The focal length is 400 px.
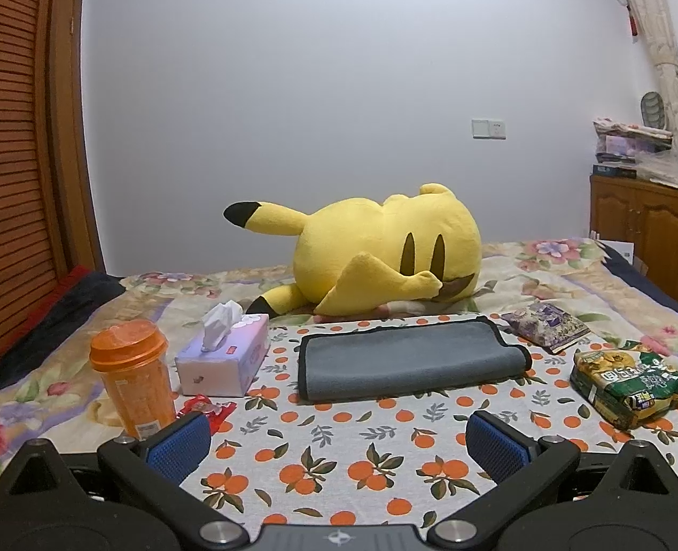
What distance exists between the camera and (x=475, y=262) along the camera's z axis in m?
0.77

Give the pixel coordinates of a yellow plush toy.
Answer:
(380, 249)

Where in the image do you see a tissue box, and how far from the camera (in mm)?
[225, 355], 469 mm

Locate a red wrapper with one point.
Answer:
[207, 409]

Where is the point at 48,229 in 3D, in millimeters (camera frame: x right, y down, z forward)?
(-702, -135, 775)

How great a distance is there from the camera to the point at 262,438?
0.39 metres

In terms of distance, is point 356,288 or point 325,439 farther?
point 356,288

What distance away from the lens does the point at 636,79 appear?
61.97 inches

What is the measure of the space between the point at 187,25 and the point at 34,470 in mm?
2050

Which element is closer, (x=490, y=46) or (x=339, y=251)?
(x=339, y=251)

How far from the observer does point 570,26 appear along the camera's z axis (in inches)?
60.60

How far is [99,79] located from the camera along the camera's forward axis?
5.201 ft

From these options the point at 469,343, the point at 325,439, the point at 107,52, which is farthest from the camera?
the point at 107,52

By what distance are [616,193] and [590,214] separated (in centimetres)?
27.7

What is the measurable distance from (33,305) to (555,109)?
220.5cm

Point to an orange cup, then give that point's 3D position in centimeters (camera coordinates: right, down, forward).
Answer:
(137,374), at (-18.5, 8.6, 32.3)

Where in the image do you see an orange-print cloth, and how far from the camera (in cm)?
(337, 459), 35.1 cm

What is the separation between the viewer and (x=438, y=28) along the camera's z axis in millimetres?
1583

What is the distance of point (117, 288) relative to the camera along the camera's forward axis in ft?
2.92

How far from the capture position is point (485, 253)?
3.497 ft

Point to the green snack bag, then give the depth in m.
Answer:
(628,382), 0.351 m

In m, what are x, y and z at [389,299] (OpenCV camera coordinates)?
(0.091, 0.043, 0.717)

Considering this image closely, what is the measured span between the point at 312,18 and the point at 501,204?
1.25 meters
